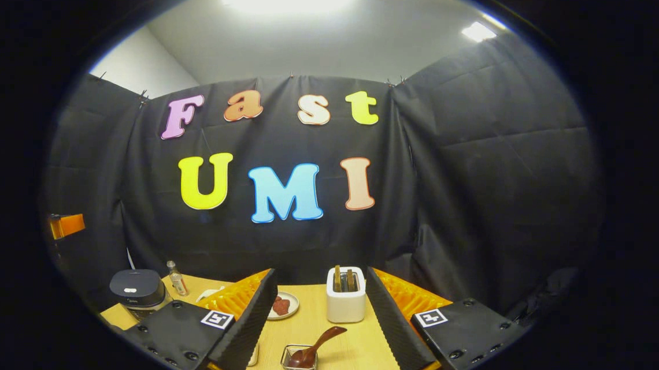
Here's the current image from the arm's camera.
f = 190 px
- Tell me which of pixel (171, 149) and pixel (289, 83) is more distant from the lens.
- pixel (289, 83)
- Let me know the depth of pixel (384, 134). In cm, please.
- approx. 112.5 centimetres
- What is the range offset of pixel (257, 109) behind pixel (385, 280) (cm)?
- approx. 83.2 centimetres
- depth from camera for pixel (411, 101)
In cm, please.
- approx. 99.1 centimetres
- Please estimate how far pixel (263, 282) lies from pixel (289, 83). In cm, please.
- approx. 125.2 centimetres
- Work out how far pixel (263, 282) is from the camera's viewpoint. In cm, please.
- approx. 10.7 centimetres
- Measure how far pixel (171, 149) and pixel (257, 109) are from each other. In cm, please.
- approx. 60.0 centimetres
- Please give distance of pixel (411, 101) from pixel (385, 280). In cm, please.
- approx. 122.0 centimetres
